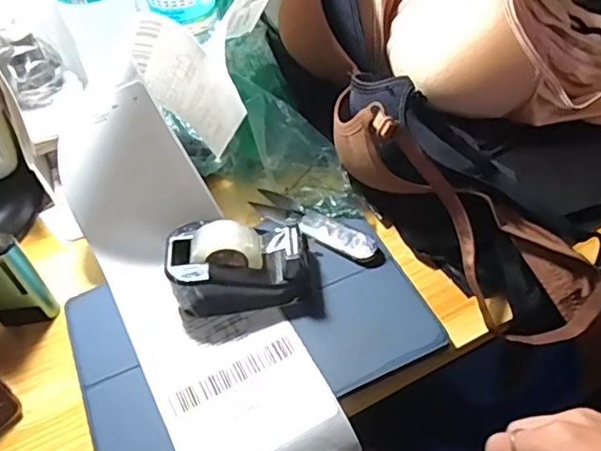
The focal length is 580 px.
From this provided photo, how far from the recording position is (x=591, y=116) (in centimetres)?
50.6

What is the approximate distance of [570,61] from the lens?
49.7 centimetres

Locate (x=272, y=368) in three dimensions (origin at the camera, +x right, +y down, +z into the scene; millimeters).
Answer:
(-19, 96, 390)

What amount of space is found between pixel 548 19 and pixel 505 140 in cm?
10.4

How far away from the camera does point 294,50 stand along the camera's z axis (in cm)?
53.2

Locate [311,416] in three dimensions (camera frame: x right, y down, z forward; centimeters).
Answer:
(0.7, 12.1, 36.9)

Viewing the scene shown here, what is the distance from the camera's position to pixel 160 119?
397 mm

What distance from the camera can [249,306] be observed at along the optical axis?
1.386 ft

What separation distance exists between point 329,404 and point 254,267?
10.6 centimetres

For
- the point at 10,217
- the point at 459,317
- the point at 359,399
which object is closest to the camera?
the point at 359,399

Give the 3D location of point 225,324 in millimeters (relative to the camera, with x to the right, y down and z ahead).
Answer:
(-54, 71, 416)

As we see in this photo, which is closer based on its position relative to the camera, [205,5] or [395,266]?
[395,266]

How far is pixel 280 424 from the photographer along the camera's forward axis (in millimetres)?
367

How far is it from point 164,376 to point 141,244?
0.11 m

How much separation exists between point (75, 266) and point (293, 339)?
0.645ft

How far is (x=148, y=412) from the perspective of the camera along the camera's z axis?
0.38 meters

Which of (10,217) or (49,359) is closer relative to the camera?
(49,359)

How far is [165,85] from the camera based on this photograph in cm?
45.4

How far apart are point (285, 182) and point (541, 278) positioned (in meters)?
0.22

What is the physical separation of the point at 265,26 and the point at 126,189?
23.1 centimetres

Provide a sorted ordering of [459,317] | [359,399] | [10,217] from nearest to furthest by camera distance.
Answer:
[359,399], [459,317], [10,217]

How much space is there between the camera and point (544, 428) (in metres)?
0.30
